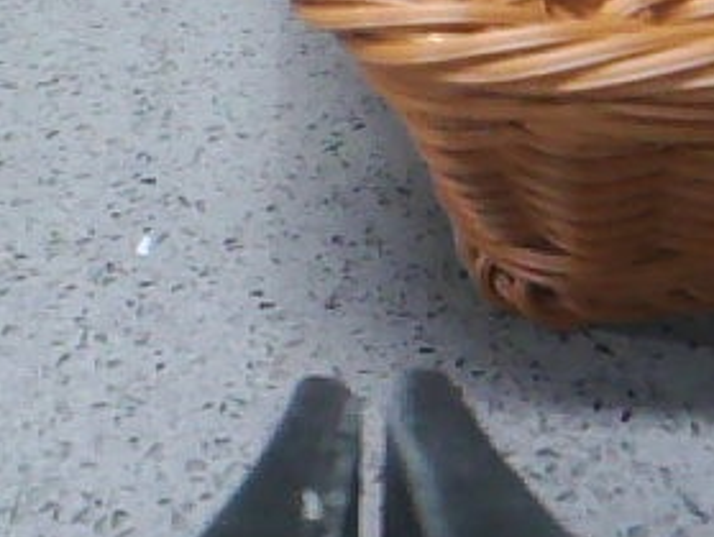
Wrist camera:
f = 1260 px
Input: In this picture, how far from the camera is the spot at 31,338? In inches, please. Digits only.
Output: 7.6
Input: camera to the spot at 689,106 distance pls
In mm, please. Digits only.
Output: 138
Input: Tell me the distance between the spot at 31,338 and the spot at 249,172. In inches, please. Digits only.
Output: 2.0
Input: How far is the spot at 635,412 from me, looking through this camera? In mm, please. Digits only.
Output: 185
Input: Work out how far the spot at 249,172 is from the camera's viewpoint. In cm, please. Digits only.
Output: 22.6
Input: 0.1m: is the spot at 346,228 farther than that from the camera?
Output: yes
